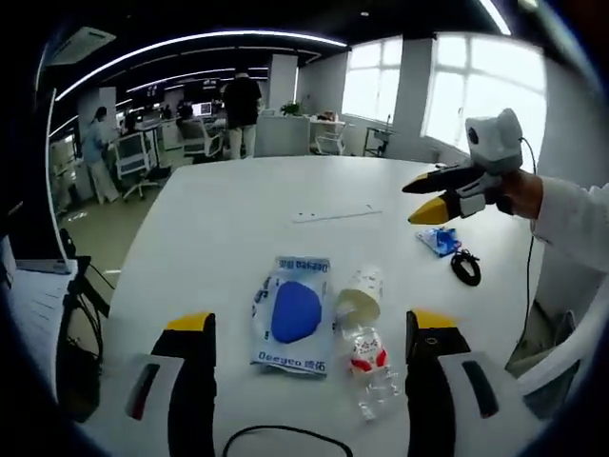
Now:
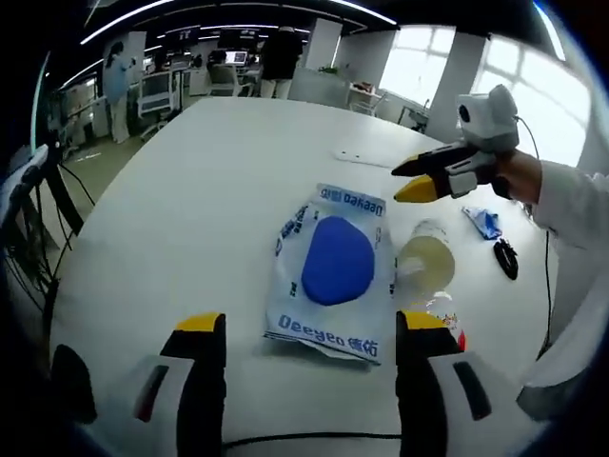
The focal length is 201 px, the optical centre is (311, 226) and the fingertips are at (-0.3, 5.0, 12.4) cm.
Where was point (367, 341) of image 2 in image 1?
[318, 361]
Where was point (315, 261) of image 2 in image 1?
[279, 315]
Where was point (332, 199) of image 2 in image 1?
[287, 267]
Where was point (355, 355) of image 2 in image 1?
[308, 371]
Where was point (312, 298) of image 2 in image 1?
[278, 339]
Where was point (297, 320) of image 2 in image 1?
[269, 353]
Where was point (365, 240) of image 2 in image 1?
[314, 294]
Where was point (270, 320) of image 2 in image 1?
[253, 355]
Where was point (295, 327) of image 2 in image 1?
[268, 358]
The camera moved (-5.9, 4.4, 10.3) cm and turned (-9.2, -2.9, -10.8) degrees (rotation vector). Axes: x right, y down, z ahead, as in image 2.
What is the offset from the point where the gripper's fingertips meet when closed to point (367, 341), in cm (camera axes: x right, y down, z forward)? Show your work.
Match in image 1: (318, 361)
Lens distortion: too large to triangulate
Depth by eye ≈ 15.2 cm
Right of the camera ≈ 5.0 cm
Down from the camera ≈ 10.2 cm
Offset = (right, down, depth) - fingertips = (5.0, 10.2, 15.2) - (-0.3, 5.0, 12.4) = (5.3, 5.2, 2.8) cm
If I closed now, would that point be between the fingertips? no
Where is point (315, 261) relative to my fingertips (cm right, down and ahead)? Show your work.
Match in image 1: (279, 315)
Lens distortion: too large to triangulate
Depth by eye ≈ 19.8 cm
Right of the camera = (x - centre x) * depth / focal length = (315 - 311) * 19.8 / 201 = 0.4 cm
Down from the camera = (y - centre y) * depth / focal length = (261 - 226) * 19.8 / 201 = 3.4 cm
Offset = (right, down, depth) - fingertips = (0.4, 3.4, 19.8) - (-0.3, 5.0, 12.4) = (0.7, -1.6, 7.4) cm
If I closed now, would that point be between the fingertips? no
